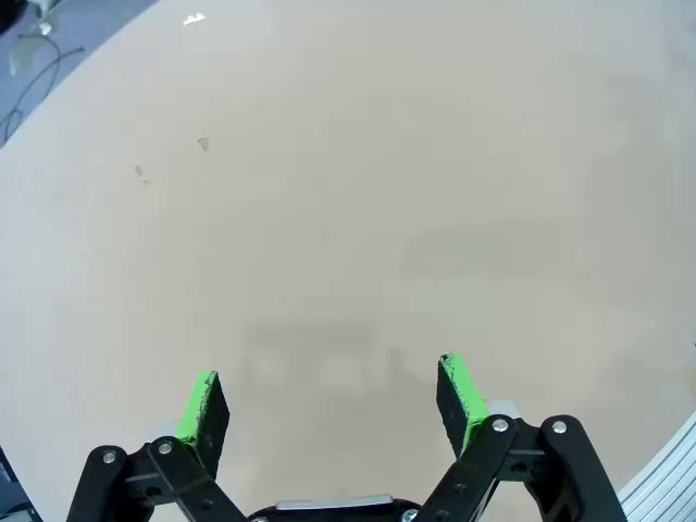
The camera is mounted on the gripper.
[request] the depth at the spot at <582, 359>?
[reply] Approximately 9 inches.
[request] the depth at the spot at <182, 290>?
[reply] Approximately 11 inches.
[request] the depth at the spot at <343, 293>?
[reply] Approximately 10 inches.
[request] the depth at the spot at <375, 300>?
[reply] Approximately 10 inches.
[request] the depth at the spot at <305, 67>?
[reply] Approximately 11 inches.
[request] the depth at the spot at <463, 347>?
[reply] Approximately 10 inches.
